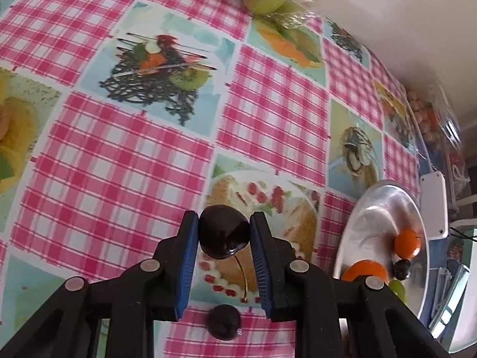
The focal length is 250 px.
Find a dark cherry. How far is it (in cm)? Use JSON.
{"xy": [223, 232], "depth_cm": 11.9}
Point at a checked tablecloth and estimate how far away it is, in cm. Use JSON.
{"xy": [119, 158], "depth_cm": 17.0}
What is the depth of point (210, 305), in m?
0.162
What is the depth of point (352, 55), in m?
0.370
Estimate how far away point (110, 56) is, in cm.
19.1
